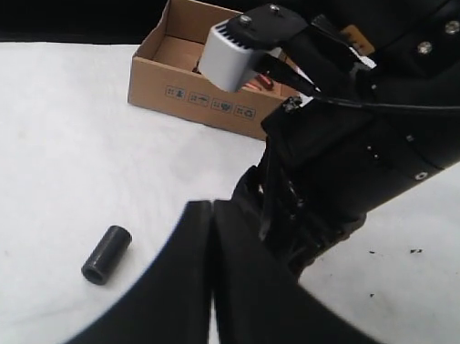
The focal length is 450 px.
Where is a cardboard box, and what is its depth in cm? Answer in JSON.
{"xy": [189, 97], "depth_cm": 39.7}
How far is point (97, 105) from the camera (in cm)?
40.5
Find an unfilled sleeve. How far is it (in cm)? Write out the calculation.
Location: (105, 253)
Edges: (96, 247), (119, 263)
Size in pixels = √((119 - 96)² + (263 - 247)²) = 28 px
Physical size ≈ 1.8 cm
Distance from the camera = focal length · physical size / size in pixels = 450 · 1.8 / 28 = 28.9 cm
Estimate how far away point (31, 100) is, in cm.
39.2
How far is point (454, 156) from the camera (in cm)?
18.9
